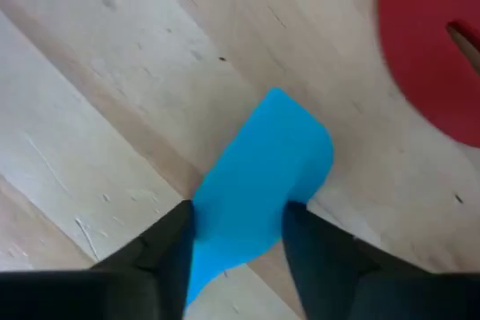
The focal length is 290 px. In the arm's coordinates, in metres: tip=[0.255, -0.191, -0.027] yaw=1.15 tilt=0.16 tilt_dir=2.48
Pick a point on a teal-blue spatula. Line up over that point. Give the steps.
Teal-blue spatula: pixel (268, 164)
Where the gripper would land: (238, 212)
Error right in the image ~ 0.009 m
Error up in the image ~ 0.019 m
Image right, in the arm's axes = (cos(yaw), sin(yaw)) = (cos(1.15), sin(1.15)) = (0.408, 0.913)
Image up, in the arm's axes = (-sin(yaw), cos(yaw)) = (-0.913, 0.408)
Move = error right * image right + error up * image up = 0.009 * (0.408, 0.913) + 0.019 * (-0.913, 0.408) = (-0.014, 0.016) m
New position = tip + move = (0.255, -0.191) + (-0.014, 0.016) = (0.241, -0.175) m
Length of the move = sqrt((-0.014)**2 + 0.016**2) = 0.021 m
Lined up before moving (within 0.02 m)? 0.021 >= 0.02, so no
